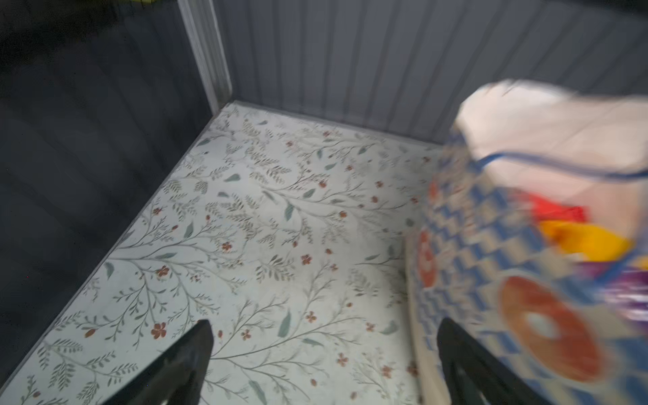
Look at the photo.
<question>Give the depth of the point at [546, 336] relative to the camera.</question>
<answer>The point at [546, 336] appears at a camera distance of 11.4 centimetres.</answer>
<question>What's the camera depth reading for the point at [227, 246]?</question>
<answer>Seen from the camera, the point at [227, 246] lies at a depth of 36.1 centimetres.</answer>
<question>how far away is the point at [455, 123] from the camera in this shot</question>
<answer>From the lens, the point at [455, 123] is about 17.9 centimetres away.</answer>
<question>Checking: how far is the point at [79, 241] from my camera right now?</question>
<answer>The point at [79, 241] appears at a camera distance of 33.3 centimetres.</answer>
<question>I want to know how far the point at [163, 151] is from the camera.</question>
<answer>The point at [163, 151] is at a depth of 45.7 centimetres.</answer>
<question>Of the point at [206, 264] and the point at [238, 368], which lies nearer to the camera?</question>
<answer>In this photo, of the point at [206, 264] and the point at [238, 368], the one closer to the camera is the point at [238, 368].</answer>
